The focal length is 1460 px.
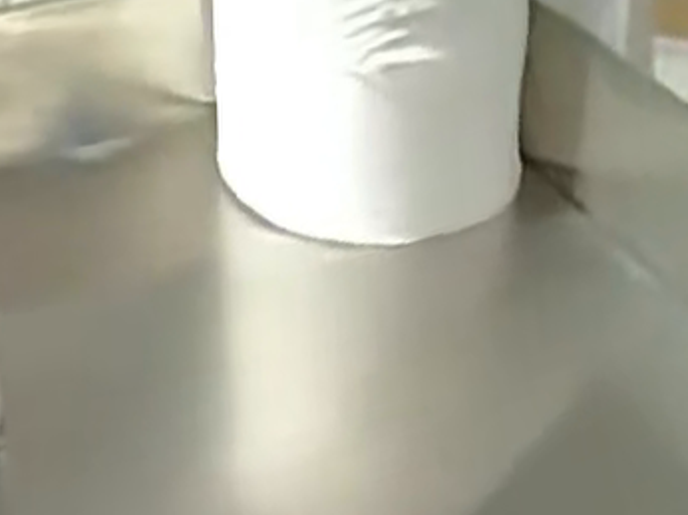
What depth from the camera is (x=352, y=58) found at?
71.2 cm

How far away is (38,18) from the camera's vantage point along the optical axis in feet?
2.724

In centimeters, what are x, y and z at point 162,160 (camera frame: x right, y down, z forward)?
(-10.9, -5.8, 86.6)

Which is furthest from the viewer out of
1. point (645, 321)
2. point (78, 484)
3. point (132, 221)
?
point (78, 484)

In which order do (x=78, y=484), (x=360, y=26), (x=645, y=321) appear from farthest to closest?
(x=78, y=484), (x=645, y=321), (x=360, y=26)

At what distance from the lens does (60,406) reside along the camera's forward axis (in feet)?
3.076

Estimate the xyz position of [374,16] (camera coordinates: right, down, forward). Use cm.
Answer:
(1.5, -11.6, 70.1)

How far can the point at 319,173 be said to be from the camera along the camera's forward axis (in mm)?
771

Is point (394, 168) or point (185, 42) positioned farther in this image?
point (185, 42)

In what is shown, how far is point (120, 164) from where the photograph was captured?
87.0cm

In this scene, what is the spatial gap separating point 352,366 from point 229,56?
0.198 meters

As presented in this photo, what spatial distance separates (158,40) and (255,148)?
93mm

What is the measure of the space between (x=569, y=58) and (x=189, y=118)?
22.5 centimetres

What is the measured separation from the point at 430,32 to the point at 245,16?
12.0cm

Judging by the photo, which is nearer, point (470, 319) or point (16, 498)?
point (470, 319)

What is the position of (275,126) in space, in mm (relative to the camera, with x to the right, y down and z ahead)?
(-37, -71, 786)

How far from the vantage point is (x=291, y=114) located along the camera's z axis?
2.521ft

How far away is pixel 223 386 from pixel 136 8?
0.236 m

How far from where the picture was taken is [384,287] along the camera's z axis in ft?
2.651

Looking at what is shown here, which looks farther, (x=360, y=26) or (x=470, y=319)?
(x=470, y=319)

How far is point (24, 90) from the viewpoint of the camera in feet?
2.772

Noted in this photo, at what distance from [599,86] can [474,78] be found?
0.101 metres

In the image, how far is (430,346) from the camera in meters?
0.846
